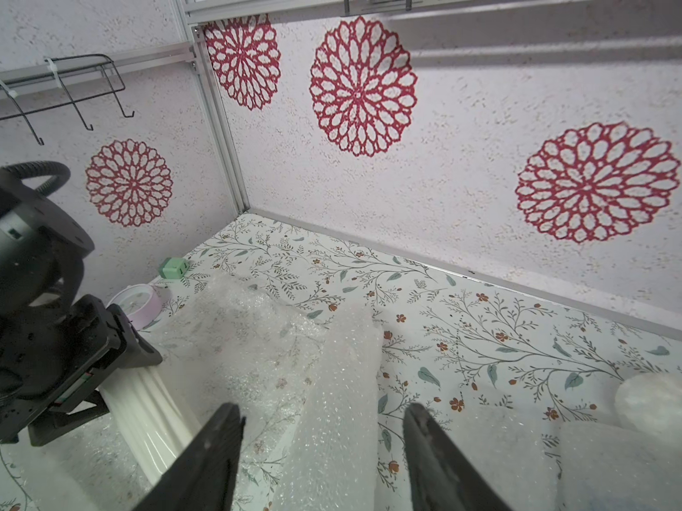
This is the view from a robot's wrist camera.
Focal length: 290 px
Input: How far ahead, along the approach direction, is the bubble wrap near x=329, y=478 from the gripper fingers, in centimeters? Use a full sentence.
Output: Along the gripper's pointing direction, the bubble wrap near x=329, y=478 lies ahead of the fingertips by 9.0 cm.
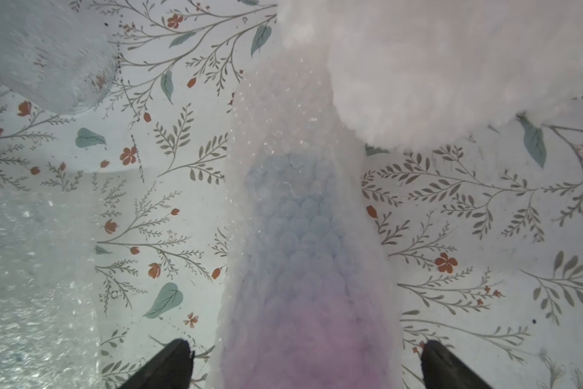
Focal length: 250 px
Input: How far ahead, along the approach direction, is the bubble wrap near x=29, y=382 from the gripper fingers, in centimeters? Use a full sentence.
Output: Along the gripper's pointing direction, the bubble wrap near x=29, y=382 lies ahead of the fingertips by 5.6 cm.
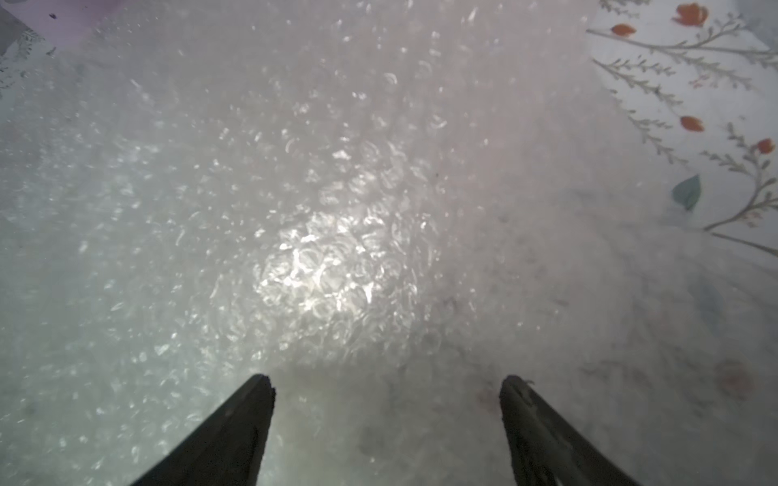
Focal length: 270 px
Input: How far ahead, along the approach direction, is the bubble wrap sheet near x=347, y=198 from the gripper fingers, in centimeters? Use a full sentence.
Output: Along the gripper's pointing direction, the bubble wrap sheet near x=347, y=198 lies ahead of the fingertips by 8.3 cm.
